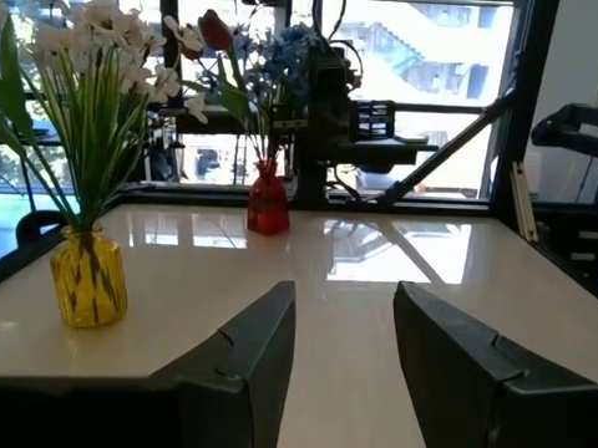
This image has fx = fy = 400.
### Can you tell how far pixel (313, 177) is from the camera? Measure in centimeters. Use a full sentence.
The camera is separated from pixel (313, 177) by 75.4cm.

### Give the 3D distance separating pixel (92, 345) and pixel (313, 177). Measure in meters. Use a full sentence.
Going straight from pixel (92, 345) to pixel (313, 177) covers 0.481m.

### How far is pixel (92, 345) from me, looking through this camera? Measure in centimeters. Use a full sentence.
Pixel (92, 345) lies at roughly 37.3cm from the camera.

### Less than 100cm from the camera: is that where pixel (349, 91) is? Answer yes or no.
Yes

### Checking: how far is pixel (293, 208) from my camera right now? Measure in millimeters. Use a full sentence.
From the viewpoint of this photo, pixel (293, 208) is 763mm away.

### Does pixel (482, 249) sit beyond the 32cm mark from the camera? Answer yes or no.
Yes

